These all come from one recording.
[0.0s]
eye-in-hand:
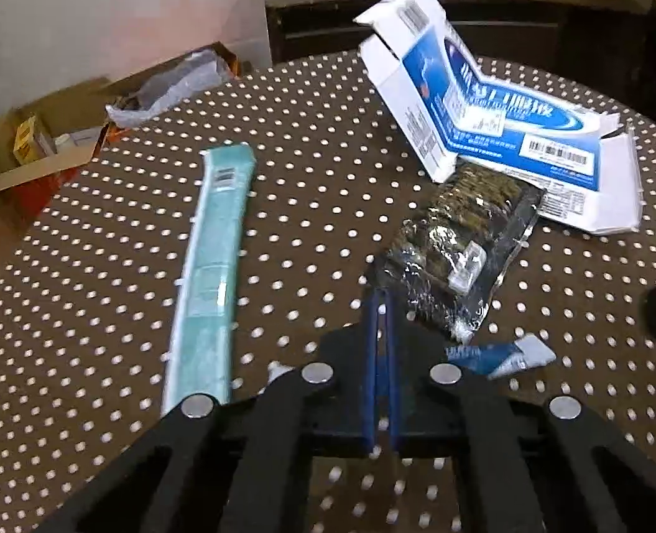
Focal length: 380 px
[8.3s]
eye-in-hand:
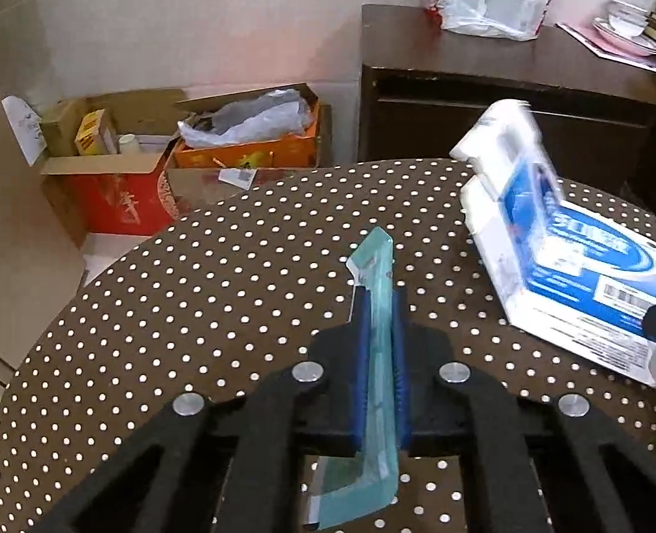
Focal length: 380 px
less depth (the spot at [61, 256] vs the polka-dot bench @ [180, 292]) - The polka-dot bench @ [180, 292].
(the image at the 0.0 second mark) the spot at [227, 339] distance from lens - 15cm.
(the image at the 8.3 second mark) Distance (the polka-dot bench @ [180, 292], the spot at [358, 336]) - 14cm.
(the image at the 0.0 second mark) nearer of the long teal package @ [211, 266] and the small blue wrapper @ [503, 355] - The small blue wrapper.
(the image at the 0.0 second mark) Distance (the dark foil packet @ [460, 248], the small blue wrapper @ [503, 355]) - 5cm.
